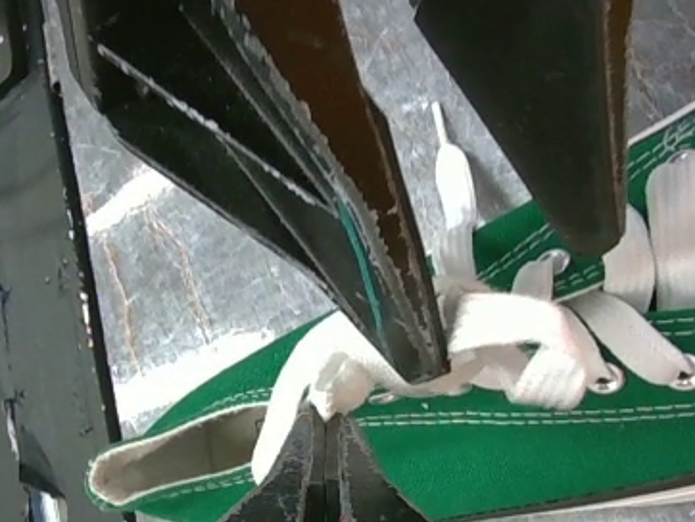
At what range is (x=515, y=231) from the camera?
195 millimetres

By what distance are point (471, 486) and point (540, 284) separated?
6.4cm

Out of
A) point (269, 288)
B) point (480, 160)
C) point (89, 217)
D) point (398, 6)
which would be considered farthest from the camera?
point (89, 217)

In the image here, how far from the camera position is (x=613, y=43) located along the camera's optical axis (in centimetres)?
13.2

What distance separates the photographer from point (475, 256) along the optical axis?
0.20 m

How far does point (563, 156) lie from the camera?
15.1 cm

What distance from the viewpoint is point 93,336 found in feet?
1.15

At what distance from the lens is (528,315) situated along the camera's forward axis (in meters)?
0.15

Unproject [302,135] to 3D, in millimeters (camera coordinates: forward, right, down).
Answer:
(110, -6, -18)

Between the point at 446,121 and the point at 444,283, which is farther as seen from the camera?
the point at 446,121

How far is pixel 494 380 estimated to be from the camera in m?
0.17

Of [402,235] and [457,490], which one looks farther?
[457,490]

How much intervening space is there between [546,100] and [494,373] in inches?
2.36

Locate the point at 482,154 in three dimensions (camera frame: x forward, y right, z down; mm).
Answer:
(247, 44, -34)

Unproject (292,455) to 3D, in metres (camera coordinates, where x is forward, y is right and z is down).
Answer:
(0.118, -0.009, 0.031)

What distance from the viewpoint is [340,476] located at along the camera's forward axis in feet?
0.35

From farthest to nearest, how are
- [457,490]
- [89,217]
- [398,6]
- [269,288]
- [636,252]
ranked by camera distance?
[89,217]
[269,288]
[398,6]
[457,490]
[636,252]

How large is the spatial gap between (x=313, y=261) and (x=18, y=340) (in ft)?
0.95

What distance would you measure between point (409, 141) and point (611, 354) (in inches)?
4.60

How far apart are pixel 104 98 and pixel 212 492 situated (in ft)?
0.43

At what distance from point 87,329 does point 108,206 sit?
0.06 meters

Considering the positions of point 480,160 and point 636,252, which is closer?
point 636,252

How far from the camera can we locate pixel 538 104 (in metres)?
0.15
